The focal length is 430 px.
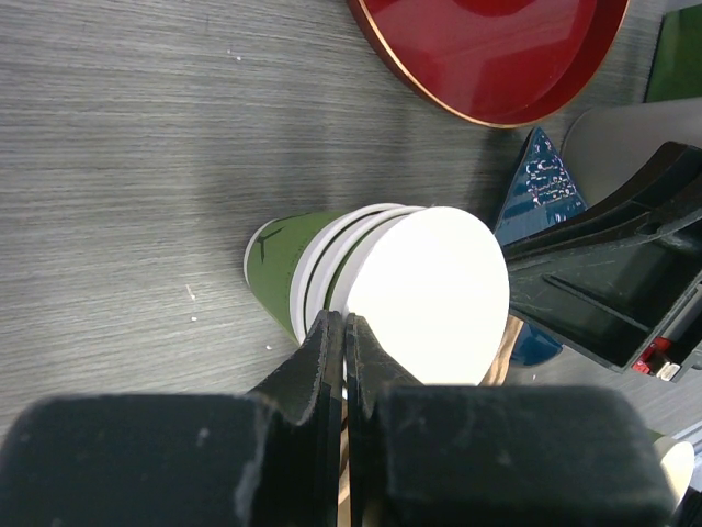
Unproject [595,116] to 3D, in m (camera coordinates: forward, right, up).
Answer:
(0.400, 0.228, 0.139)

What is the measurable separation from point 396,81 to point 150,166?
178 millimetres

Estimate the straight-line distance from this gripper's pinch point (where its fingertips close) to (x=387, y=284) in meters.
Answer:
0.021

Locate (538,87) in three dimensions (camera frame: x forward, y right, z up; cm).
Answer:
(37.2, 16.2, 15.5)

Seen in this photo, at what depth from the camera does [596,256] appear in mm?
190

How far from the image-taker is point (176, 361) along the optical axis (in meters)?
0.272

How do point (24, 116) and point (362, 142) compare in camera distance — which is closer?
point (24, 116)

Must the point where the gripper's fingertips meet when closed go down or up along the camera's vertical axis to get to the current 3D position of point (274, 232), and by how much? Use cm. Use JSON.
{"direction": "up", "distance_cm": 3.7}

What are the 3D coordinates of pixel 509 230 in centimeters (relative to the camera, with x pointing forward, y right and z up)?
(36.3, 13.3, 3.0)

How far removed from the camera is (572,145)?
404 mm

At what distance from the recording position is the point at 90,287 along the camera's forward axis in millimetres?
241

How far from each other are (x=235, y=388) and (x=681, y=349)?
25.5cm

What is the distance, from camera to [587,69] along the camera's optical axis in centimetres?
37.2

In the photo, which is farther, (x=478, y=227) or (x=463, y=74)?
(x=463, y=74)

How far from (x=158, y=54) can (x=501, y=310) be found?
22.5 cm

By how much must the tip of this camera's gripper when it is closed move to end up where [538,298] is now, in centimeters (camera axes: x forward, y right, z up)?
(5.3, 9.1, 0.3)

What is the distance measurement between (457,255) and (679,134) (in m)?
0.279

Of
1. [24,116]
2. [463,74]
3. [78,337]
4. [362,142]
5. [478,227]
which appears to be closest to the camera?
[478,227]

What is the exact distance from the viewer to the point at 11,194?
215mm

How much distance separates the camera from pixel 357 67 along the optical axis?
0.959ft

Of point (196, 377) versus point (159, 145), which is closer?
point (159, 145)

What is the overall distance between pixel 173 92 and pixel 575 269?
0.230 metres

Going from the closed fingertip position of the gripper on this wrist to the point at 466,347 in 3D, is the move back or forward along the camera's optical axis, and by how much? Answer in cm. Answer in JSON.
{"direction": "forward", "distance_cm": 3.9}

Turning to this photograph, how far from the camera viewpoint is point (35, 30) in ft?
0.680

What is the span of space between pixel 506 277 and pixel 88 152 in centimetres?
22.3

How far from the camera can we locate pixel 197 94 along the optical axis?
0.248 metres

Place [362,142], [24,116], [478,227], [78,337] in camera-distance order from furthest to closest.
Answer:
[362,142]
[78,337]
[24,116]
[478,227]
